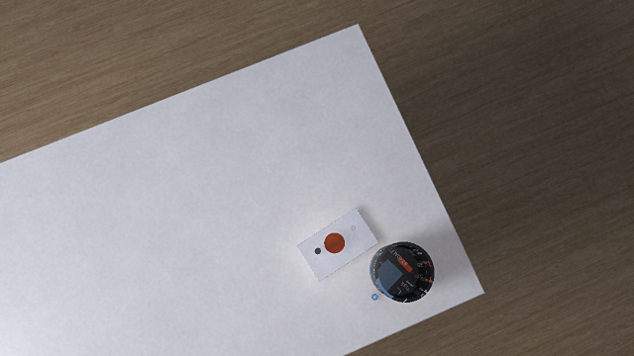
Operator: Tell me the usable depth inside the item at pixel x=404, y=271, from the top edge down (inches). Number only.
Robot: 3
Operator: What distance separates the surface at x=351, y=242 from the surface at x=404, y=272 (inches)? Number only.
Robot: 4
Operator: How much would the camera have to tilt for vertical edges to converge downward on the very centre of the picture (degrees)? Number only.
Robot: 10
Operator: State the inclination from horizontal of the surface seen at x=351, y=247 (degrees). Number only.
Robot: 0
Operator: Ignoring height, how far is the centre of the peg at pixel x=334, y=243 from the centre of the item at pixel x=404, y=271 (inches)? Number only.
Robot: 4
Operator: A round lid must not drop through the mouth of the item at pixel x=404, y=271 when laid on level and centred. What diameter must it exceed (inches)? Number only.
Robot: 3
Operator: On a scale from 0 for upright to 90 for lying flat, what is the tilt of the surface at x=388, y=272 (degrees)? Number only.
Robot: 90
